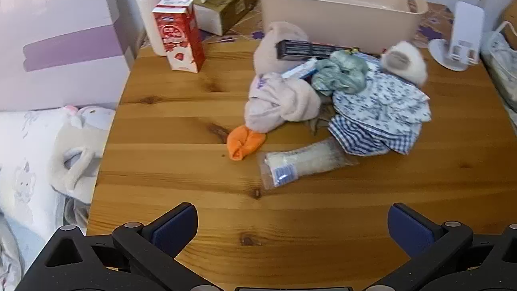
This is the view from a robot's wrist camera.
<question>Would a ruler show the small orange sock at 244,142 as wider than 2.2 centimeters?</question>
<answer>Yep.</answer>
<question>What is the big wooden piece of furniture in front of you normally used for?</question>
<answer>Putting things on</answer>
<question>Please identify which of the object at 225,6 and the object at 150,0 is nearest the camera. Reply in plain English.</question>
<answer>Of the object at 225,6 and the object at 150,0, the camera is closer to the object at 150,0.</answer>
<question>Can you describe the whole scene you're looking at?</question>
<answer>I'm looking down at a wooden table with a pile of fabric items on it, including blue-and-white patterned cloth, something pale pink and a small orange piece, next to a clear plastic packet. A red carton and a large pale bin are towards the back. To the left of the table there is white bedding with a soft white item on it, and two dark gripper fingers show at the bottom of my view.</answer>
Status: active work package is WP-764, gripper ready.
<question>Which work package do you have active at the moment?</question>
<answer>The active work package is WP-764.</answer>
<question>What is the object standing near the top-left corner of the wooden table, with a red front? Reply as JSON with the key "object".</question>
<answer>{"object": "drink carton"}</answer>
